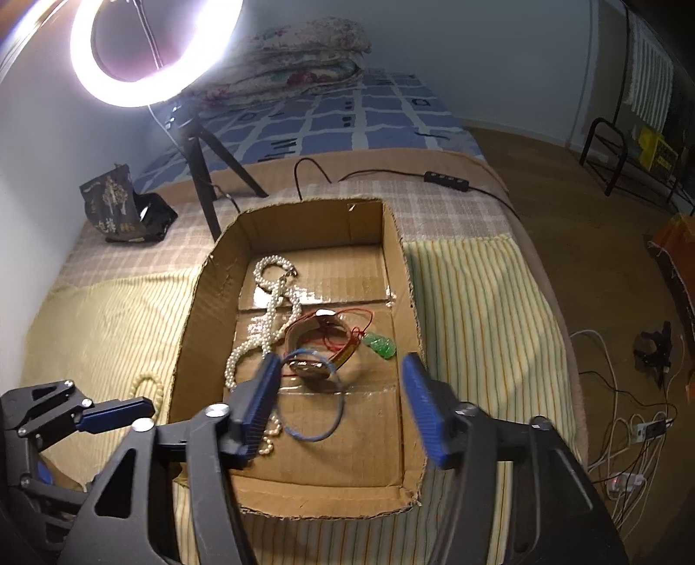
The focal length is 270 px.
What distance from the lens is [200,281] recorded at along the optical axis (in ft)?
0.711

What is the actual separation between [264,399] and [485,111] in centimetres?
175.8

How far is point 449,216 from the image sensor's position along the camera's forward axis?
317mm

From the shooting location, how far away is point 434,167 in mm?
392

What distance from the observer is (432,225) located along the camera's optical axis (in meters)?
0.310

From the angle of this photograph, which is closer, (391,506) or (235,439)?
(235,439)

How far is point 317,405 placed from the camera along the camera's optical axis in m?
0.200

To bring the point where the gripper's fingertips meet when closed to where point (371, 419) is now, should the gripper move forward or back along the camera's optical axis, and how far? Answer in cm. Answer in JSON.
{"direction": "forward", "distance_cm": 5.9}

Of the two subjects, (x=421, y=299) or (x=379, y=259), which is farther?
(x=379, y=259)

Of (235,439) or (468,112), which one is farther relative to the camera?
(468,112)

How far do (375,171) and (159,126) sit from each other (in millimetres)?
909

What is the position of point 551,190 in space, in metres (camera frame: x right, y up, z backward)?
(0.944, 0.446, -0.869)

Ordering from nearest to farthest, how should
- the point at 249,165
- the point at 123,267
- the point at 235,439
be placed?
the point at 235,439 → the point at 123,267 → the point at 249,165

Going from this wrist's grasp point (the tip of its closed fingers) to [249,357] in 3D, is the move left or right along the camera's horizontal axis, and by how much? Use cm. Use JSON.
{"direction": "left", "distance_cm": 8.6}

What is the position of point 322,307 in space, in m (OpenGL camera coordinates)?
(-0.018, -0.017, -0.253)

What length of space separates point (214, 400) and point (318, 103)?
2.895 feet

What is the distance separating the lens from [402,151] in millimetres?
434

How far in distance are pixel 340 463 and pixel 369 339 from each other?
0.355 feet

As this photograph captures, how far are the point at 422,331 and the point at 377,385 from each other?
0.063m

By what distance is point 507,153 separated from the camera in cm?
105.3

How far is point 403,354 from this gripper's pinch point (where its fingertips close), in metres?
0.083

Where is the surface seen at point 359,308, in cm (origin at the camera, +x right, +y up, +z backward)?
(1.6, -1.8, -24.5)

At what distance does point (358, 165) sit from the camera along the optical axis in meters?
0.410

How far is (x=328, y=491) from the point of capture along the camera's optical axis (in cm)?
15.3

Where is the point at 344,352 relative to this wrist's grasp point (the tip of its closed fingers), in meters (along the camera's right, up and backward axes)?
(0.001, -0.016, -0.086)

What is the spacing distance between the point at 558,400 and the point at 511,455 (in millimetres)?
186

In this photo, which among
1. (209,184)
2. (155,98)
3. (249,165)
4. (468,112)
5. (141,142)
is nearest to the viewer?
(155,98)
